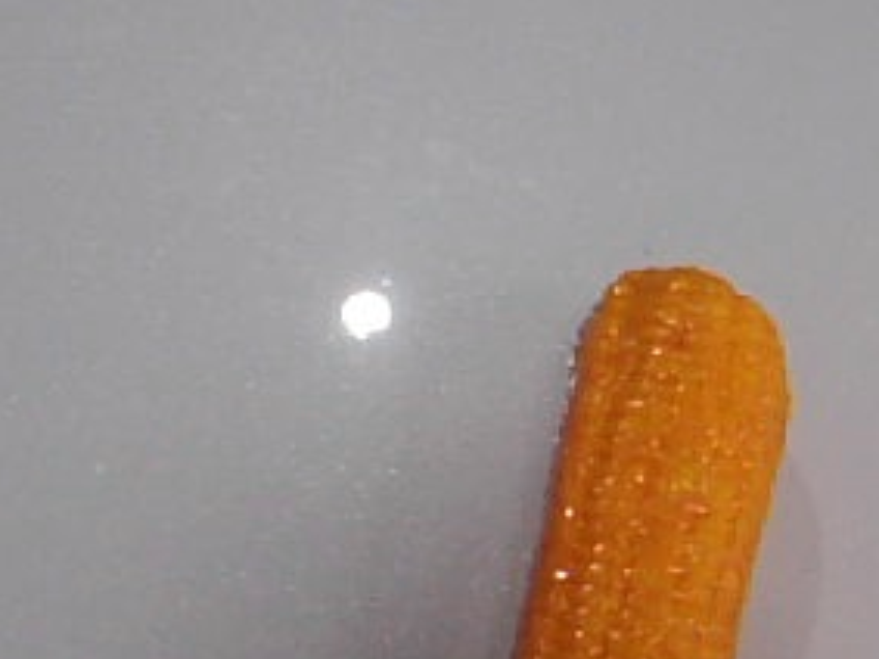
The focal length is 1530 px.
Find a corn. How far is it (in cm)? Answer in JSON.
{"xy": [672, 439], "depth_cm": 29.1}
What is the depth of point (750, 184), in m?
0.369
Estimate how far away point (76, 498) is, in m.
0.338
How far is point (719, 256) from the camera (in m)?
0.361
